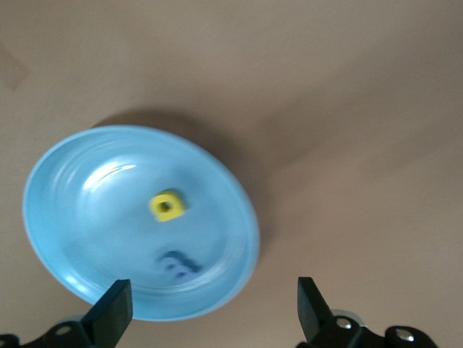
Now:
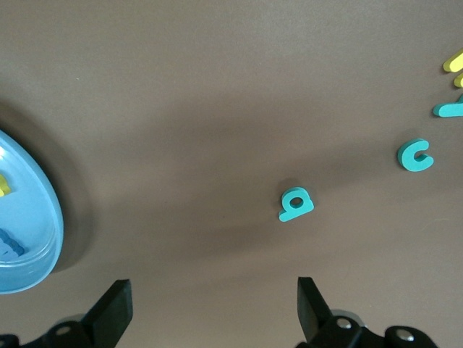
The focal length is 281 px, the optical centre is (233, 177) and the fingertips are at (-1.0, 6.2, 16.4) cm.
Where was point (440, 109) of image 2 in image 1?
out of view
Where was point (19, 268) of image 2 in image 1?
[198, 288]
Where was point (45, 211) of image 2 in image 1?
[220, 223]
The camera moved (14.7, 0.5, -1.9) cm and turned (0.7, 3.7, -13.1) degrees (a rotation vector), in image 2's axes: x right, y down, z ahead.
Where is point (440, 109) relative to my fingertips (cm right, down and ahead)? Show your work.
Same point in image 1: out of view, so can't triangulate
Depth ≈ 20.0 cm
Right of the camera ≈ 14.9 cm
Down from the camera ≈ -4.9 cm
From the fingertips = (right, down, depth) - fingertips = (14.9, -4.9, 20.0) - (-1.0, 6.2, 16.4) = (15.9, -11.1, 3.6) cm
Is that point where the fingertips would close? no
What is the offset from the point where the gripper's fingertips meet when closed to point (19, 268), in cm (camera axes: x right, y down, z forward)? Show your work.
Same point in image 1: (198, 288)
Lens distortion: small
Corrected for the turn = (198, 288) rotated by (-0.7, -3.7, 13.1) degrees = (154, 280)
Shift in x = 154 - 19 = 135 px
Pixels from centre = 154 - 233 = -79 px
Depth = (focal length · move right - pixels from centre · move ahead) / shift = (281 · 14.7 - (-79) · (-1.9)) / 135 = (4130.7 - 150.1) / 135 = 3980.6 / 135 = 29.5 cm
Right of the camera ≈ -22.7 cm
Down from the camera ≈ 9.7 cm
From the fingertips = (right, down, depth) - fingertips = (-22.7, 9.7, 29.5) - (-1.0, 6.2, 16.4) = (-21.7, 3.5, 13.1) cm
Is that point where the fingertips would close? no
